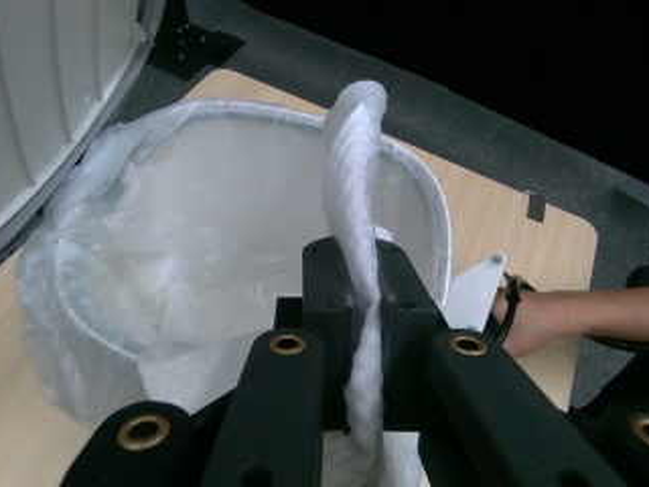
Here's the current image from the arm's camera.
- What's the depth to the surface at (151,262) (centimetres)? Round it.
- Approximately 30 cm.
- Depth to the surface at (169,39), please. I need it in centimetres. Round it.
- It's roughly 176 cm from the lens.
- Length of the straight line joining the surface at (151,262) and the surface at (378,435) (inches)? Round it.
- Looks like 10 in.
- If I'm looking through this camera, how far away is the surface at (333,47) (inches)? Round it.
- The surface at (333,47) sits about 74 in away.
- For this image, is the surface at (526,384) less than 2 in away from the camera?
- nope
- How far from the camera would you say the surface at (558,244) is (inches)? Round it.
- Depth: 22 in.
